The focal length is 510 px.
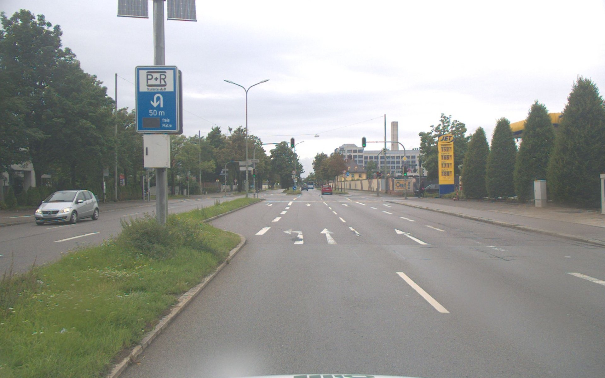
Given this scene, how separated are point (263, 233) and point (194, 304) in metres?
9.79

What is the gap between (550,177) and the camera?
26529 mm

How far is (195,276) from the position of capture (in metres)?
7.74

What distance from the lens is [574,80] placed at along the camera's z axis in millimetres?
26156

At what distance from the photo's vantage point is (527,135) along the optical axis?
101 ft

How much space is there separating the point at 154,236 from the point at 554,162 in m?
22.6

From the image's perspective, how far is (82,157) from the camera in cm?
3972

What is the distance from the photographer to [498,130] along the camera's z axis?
35.2m

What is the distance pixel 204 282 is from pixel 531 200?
27177mm

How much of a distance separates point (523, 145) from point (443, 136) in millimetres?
19148

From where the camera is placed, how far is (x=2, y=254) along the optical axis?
510 inches

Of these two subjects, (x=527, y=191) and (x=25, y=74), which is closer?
(x=527, y=191)

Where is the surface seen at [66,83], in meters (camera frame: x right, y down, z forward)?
(-18.16, -7.39, 38.39)

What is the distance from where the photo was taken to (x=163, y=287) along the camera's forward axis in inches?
270

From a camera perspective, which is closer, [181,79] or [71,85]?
[181,79]

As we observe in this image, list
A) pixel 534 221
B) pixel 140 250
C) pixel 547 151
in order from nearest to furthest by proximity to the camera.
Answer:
pixel 140 250 → pixel 534 221 → pixel 547 151

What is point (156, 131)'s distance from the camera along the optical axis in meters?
11.9

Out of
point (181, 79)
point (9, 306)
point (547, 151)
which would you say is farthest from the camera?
point (547, 151)

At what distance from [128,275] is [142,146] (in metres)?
52.4

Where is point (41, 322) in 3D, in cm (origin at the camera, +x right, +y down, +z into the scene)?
(-246, 120, 470)

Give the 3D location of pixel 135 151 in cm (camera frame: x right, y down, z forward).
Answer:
(-1994, -383, 5901)

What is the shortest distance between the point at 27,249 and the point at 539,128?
27390 millimetres

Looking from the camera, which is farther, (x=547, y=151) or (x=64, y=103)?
(x=64, y=103)
